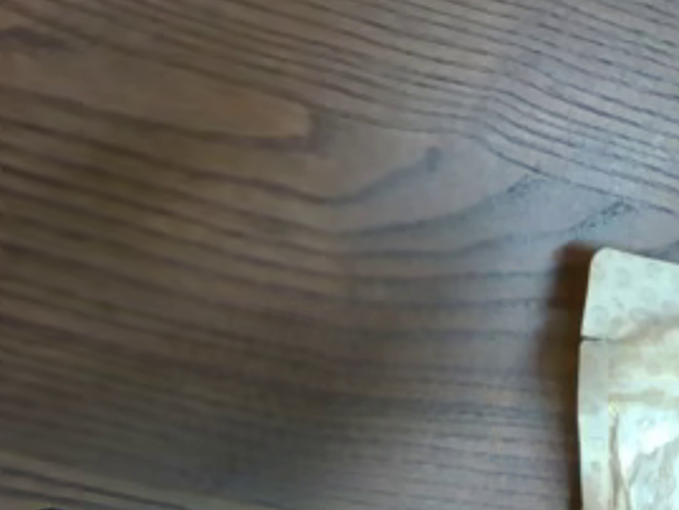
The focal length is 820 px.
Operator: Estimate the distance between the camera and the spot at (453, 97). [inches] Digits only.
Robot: 9.8
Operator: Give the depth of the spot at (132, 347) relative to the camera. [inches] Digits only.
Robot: 10.2
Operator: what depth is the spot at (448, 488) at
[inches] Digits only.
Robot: 10.2
